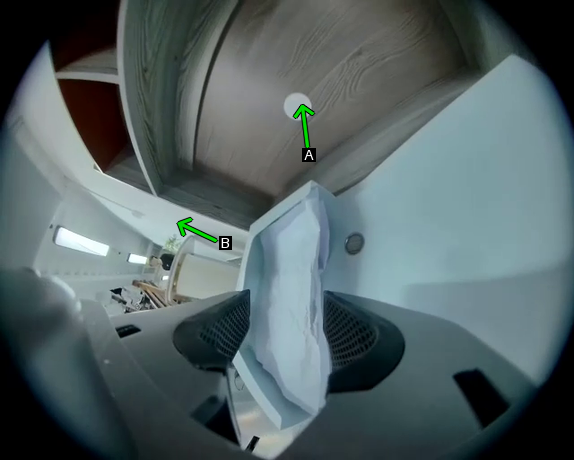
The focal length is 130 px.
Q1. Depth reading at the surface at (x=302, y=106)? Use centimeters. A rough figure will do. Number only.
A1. 19

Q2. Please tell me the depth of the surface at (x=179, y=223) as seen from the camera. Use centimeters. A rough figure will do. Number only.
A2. 91

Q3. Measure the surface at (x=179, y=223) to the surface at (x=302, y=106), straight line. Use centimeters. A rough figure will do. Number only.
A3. 114

